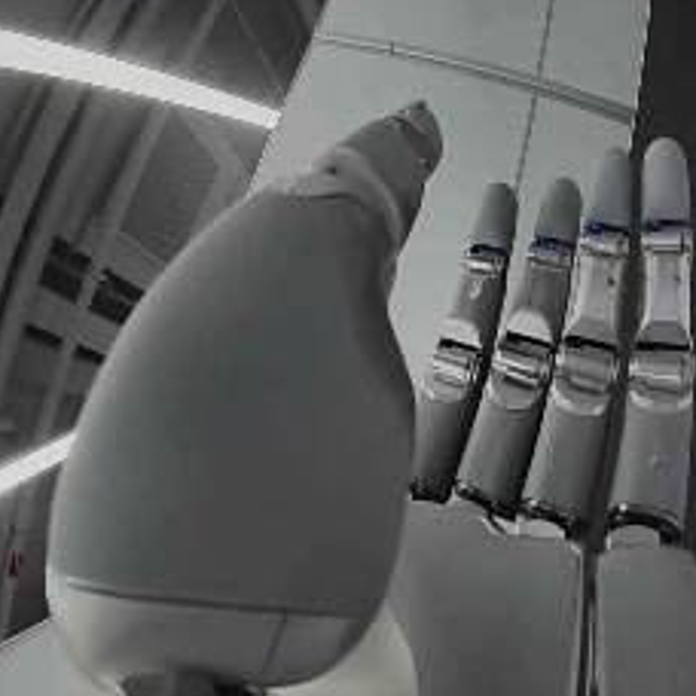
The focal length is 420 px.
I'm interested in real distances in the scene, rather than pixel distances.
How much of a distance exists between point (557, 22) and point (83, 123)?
221.0 centimetres

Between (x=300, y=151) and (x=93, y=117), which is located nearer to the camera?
(x=300, y=151)

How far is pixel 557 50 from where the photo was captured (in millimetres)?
1036

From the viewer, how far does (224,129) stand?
2.91 meters

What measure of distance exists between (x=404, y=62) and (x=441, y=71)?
0.445ft

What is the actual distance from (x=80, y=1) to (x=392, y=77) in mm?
1912

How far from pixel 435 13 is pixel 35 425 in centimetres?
262.8

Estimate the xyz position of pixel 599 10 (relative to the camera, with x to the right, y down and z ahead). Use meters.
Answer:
(0.803, -0.829, 0.980)

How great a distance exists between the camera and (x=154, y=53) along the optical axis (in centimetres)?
209.3

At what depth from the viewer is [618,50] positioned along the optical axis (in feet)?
3.14

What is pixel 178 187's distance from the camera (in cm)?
286.9

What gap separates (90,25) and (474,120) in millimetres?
1960

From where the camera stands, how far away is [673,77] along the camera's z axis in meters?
0.37

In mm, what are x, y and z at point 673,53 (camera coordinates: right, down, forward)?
(413, -282, 368)

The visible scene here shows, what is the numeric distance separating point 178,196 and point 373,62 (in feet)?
6.98

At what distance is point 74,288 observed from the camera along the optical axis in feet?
7.21

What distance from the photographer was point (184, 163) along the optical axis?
9.327 feet

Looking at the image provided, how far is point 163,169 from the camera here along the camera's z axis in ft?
8.85

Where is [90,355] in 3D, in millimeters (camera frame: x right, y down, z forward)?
(-1743, 91, 2538)

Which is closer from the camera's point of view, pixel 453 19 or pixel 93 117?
pixel 453 19
